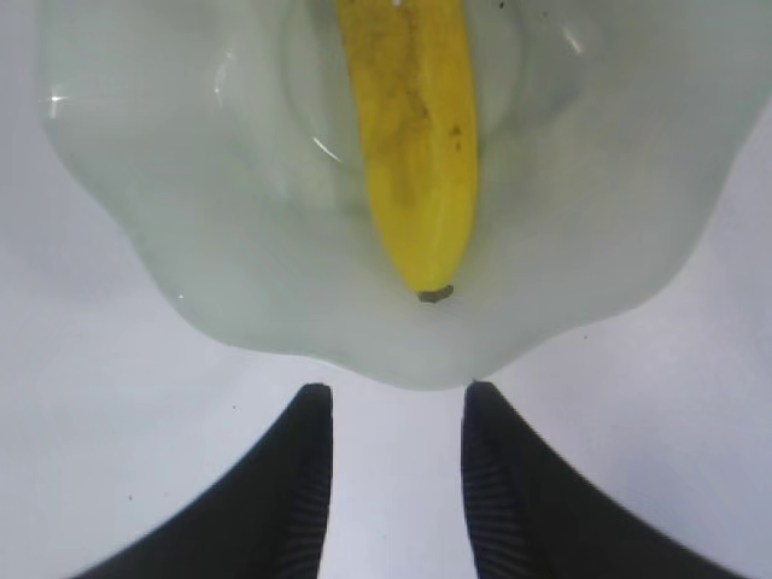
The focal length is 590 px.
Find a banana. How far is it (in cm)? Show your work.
Location: (410, 145)
Opposite edges: (363, 154), (475, 137)
Size in the image = √((475 - 363)² + (154 - 137)²) = 113 px
Physical size ≈ 3.7 cm
Distance from the camera = focal length × physical size / size in the image = 590 × 3.7 / 113 = 19.3 cm
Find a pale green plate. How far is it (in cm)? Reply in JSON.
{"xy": [579, 241], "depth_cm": 22.8}
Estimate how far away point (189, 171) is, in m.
0.228
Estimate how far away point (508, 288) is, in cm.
23.1
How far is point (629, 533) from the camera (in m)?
0.070
